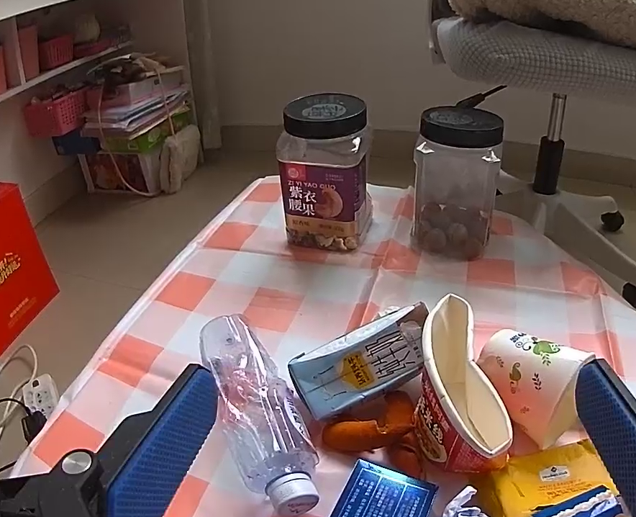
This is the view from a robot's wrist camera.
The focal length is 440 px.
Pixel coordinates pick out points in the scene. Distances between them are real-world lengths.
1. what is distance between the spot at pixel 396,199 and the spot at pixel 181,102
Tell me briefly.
94.4 centimeters
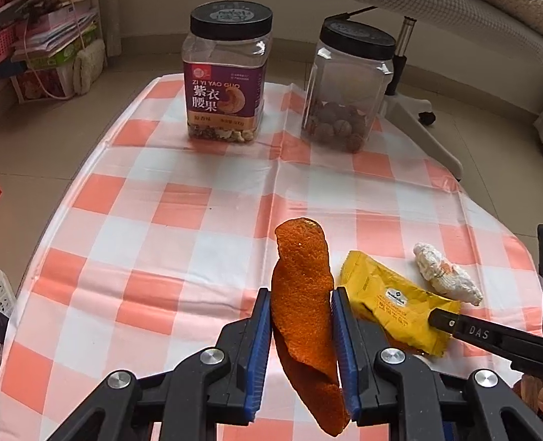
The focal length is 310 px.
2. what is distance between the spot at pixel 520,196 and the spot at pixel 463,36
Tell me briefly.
72.4 centimeters
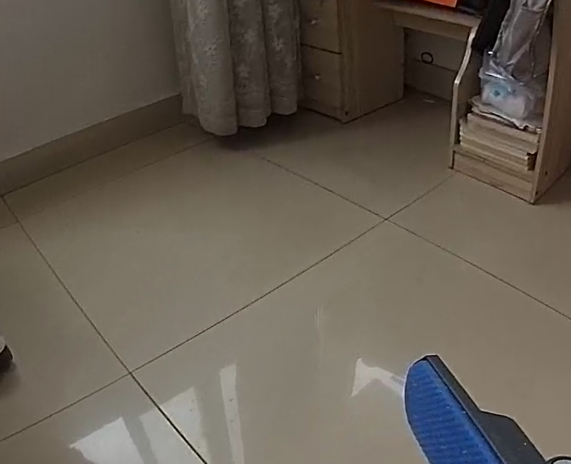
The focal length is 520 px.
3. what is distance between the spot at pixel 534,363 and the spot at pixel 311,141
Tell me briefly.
83.9 centimeters
